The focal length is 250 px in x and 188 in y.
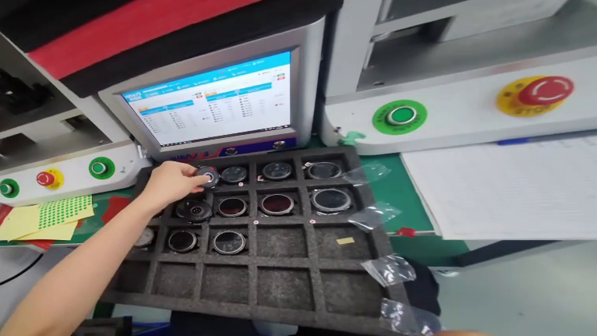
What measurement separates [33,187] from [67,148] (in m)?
0.137

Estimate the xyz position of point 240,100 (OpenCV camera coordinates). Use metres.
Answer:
(-0.078, -0.123, 0.368)

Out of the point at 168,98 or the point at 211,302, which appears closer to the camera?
the point at 211,302

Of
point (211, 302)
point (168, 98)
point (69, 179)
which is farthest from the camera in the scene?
point (69, 179)

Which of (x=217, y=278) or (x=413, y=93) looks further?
(x=413, y=93)

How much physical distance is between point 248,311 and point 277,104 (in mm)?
351

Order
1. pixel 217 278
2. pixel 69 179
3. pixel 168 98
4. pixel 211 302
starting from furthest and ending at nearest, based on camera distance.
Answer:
pixel 69 179, pixel 168 98, pixel 217 278, pixel 211 302

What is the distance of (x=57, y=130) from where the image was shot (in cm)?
41.9

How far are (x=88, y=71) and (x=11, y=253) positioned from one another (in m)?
0.686

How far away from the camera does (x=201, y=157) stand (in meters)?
0.446

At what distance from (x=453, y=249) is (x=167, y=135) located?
913 millimetres

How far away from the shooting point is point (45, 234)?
32.6cm

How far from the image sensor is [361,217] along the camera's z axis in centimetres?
34.9

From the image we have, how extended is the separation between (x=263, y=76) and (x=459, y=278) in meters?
1.030

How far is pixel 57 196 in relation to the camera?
38.1cm

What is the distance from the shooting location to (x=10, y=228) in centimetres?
32.4

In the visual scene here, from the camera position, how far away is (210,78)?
1.071 ft

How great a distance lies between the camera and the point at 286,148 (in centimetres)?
45.8

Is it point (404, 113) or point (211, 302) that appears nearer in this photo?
point (211, 302)

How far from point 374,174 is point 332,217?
0.311 feet

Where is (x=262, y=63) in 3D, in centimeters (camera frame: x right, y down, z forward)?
(-4.4, -15.9, 33.0)

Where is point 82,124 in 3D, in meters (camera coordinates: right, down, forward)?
(-0.433, -0.141, 0.431)

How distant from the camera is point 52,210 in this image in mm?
364
